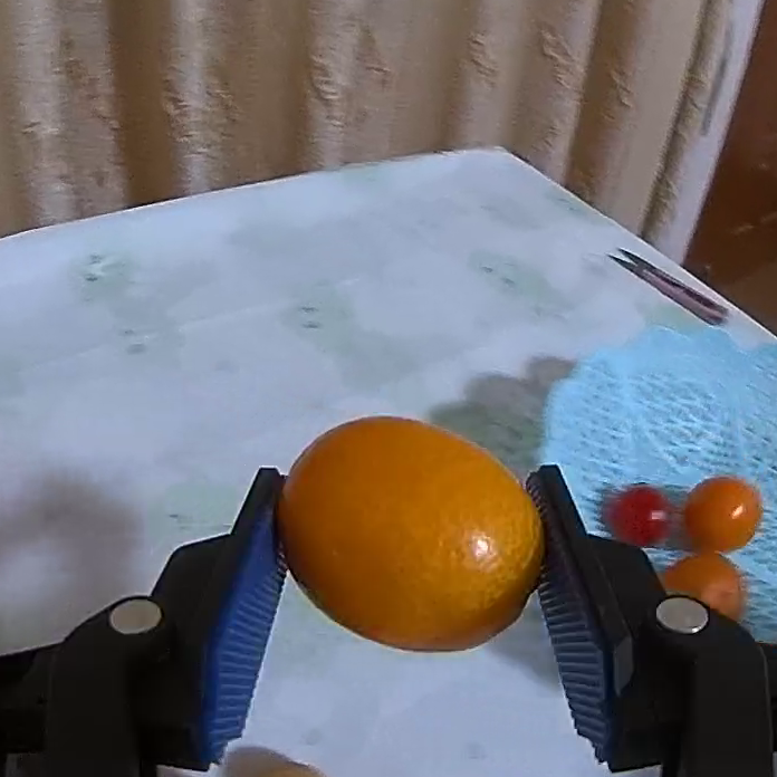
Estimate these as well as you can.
Input: Tell me how far it is between the red cherry tomato at column 641, row 517 and the orange at column 412, row 542. Use cm.
Output: 22.4 centimetres
Input: check: width of the orange at column 412, row 542 < 6 centimetres? Yes or no?
Output: Yes
Input: How far does the camera sit from the red cherry tomato at column 641, row 517 (cm)?
Output: 28.2 centimetres
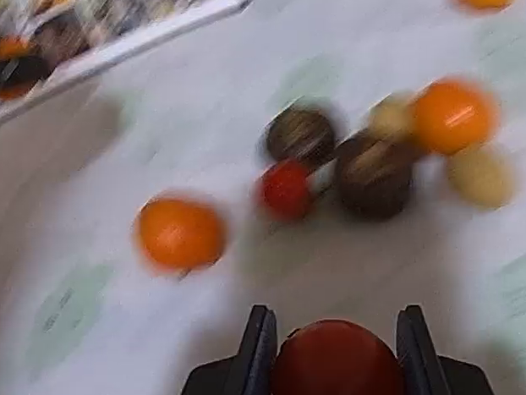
Input: Tell me how far it is between the dark fruit at column 372, row 178 and the tomato at column 335, row 376. Use cm.
Output: 11.9 centimetres
Input: check: width of the dark fruit at column 372, row 178 < 2 centimetres? Yes or no?
Output: No
Input: How far does the camera sit from the tomato at column 335, row 376 (cm)?
Output: 9.8 centimetres
